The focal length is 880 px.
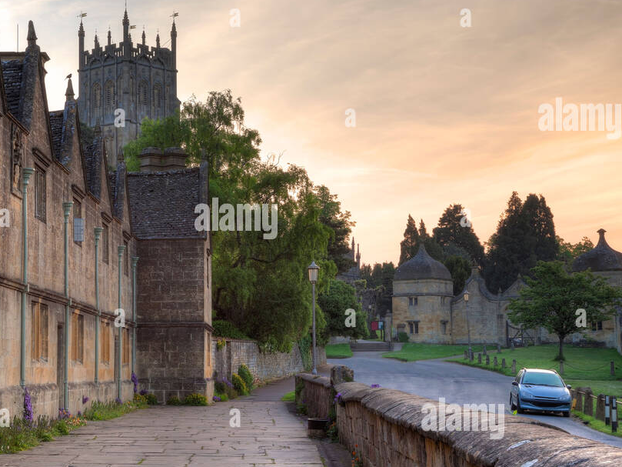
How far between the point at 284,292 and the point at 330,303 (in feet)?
108

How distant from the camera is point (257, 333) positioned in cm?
4600

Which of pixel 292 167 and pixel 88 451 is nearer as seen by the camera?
pixel 88 451

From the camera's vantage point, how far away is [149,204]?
3536 cm

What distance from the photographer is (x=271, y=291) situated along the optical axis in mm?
44744

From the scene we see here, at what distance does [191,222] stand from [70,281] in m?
11.7

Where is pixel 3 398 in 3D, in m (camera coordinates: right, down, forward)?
(-5.91, 3.17, 16.49)

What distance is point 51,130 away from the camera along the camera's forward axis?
2172 cm

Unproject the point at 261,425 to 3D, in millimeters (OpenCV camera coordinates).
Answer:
(-1234, 4798, 21962)

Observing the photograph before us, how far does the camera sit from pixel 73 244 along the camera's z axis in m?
23.4

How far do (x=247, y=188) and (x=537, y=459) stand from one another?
4319 centimetres

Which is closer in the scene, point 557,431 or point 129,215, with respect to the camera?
point 557,431

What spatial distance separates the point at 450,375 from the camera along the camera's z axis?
5014cm

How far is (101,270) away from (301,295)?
1913 centimetres

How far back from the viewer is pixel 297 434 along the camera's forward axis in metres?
19.1

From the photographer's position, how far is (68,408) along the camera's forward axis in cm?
2154

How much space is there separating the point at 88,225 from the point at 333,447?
12370mm

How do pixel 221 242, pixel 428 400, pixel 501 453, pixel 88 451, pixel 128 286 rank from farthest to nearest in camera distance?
pixel 221 242
pixel 128 286
pixel 88 451
pixel 428 400
pixel 501 453

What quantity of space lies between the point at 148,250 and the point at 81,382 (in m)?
10.7

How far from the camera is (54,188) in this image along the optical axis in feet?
70.2

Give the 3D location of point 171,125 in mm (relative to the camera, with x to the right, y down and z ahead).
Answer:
(-8289, -6427, 51867)

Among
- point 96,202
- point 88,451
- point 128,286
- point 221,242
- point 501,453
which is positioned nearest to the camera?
point 501,453

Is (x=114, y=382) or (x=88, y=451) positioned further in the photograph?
(x=114, y=382)
